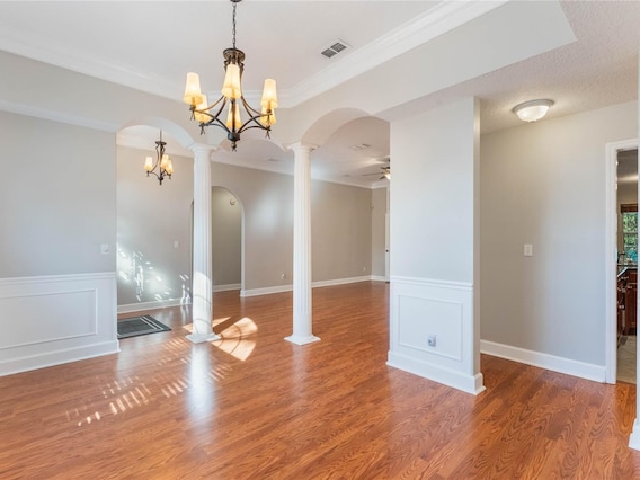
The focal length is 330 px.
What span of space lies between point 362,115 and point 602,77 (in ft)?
6.53

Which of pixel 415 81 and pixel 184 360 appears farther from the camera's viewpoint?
pixel 184 360

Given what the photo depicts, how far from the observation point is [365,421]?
2360 millimetres

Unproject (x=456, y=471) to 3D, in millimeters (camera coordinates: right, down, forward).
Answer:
(770, 1307, 1871)

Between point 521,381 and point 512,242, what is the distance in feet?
4.69

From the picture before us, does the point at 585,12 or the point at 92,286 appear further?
the point at 92,286

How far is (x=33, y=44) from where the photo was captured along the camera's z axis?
2959 millimetres

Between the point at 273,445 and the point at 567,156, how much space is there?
12.0 ft

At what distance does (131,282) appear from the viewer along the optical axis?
18.8ft

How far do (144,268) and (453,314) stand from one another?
17.3 feet

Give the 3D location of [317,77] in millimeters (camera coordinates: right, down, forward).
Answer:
(-37, -1814, 3649)

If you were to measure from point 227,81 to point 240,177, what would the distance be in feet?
16.4

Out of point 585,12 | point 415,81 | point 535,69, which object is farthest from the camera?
point 415,81

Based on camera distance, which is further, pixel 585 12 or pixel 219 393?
pixel 219 393

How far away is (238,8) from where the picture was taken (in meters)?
2.55

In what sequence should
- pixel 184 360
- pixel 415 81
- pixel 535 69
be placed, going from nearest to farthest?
1. pixel 535 69
2. pixel 415 81
3. pixel 184 360

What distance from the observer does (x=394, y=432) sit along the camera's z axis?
2.24 m

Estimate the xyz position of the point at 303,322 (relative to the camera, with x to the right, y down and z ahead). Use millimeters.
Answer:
(-217, 1072, 4230)

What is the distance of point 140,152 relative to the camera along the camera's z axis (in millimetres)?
5861

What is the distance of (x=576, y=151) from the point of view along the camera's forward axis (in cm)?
324

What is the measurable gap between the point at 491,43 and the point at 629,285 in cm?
408

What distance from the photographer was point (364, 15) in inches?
105

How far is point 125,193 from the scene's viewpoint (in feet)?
18.7
